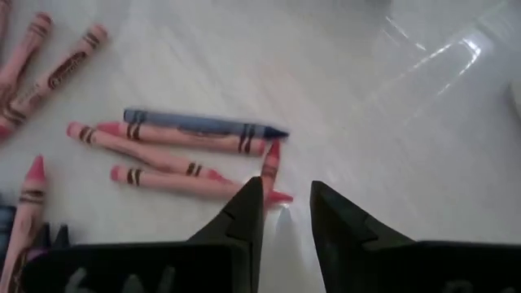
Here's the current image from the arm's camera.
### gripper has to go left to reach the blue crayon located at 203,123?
Yes

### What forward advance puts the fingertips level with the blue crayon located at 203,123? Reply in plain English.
6.4 cm or so.

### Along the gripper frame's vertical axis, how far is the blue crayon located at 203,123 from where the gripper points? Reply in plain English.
Just 1.2 cm up.

